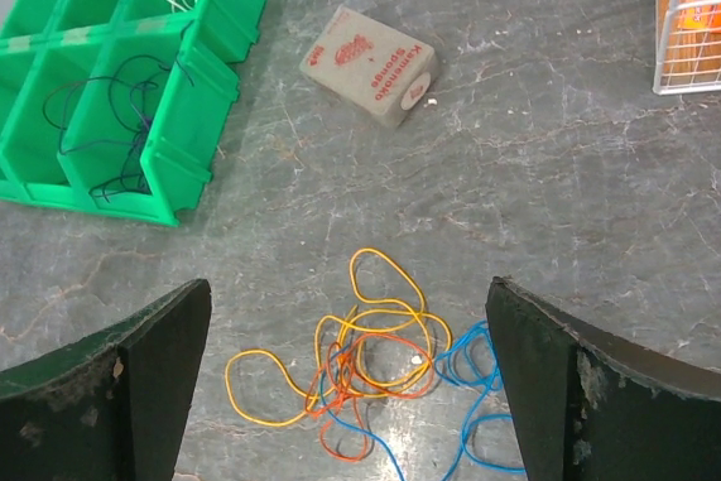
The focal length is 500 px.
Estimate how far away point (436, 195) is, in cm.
36.9
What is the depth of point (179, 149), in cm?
43.3
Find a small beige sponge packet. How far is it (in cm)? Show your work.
Pixel: (369, 62)
Opposite edges: (349, 100), (395, 29)
Size in the image = √((395 - 349)² + (100 - 29)²) = 85 px
Actual size ≈ 7.0 cm
Distance = focal length × actual size / size in the image = 500 × 7.0 / 85 = 41.2 cm
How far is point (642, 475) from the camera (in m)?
0.072
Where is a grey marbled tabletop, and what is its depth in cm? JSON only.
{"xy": [558, 182], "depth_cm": 33.3}
